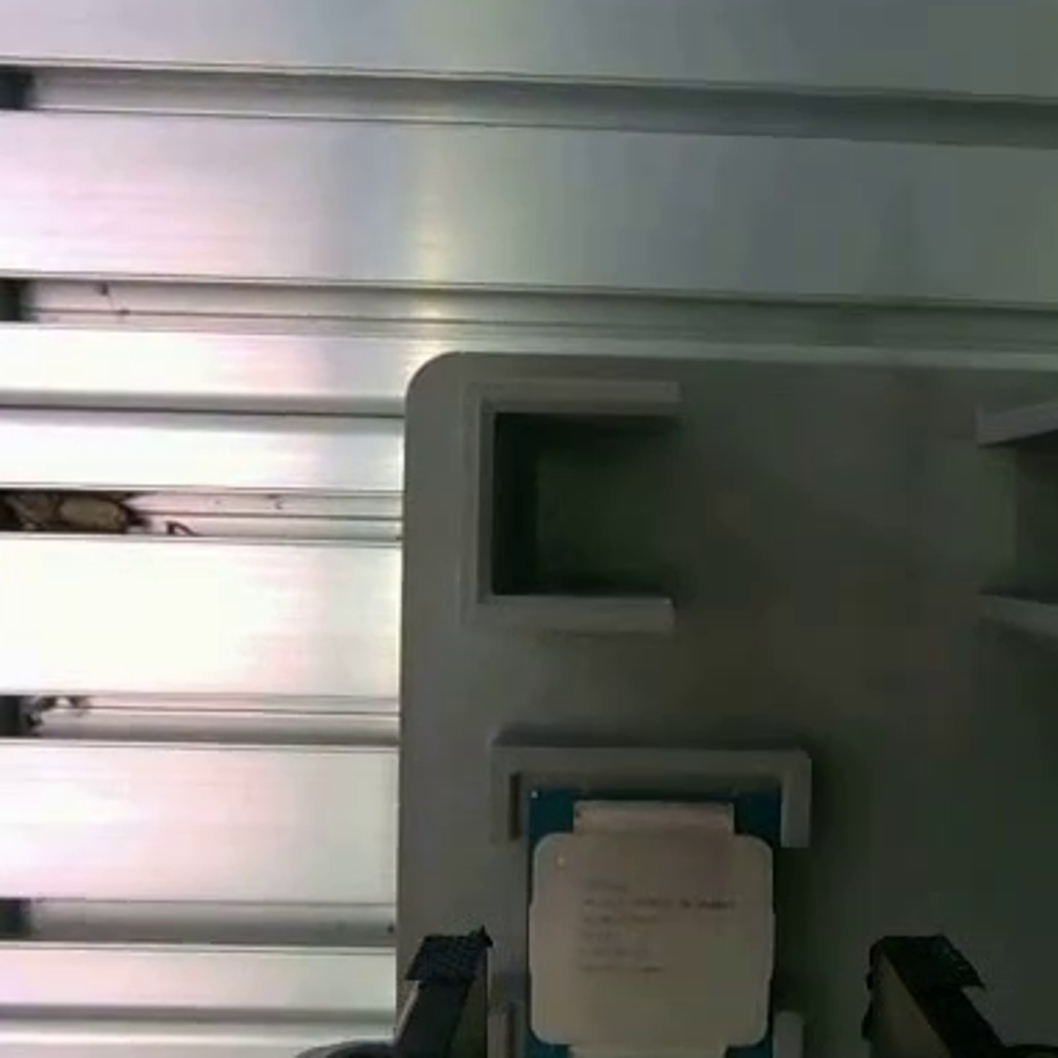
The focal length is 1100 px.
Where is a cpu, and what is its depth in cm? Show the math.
Location: (649, 967)
Edge pixels: (527, 931), (773, 936)
Size in the image = sqrt((773 - 527)^2 + (936 - 931)^2) = 246 px
Actual size: about 4.4 cm
Depth = focal length * actual size / size in the image = 1100 * 4.4 / 246 = 19.7 cm
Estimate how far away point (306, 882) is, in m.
0.213
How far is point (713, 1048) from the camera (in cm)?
19.6
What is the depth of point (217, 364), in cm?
20.9
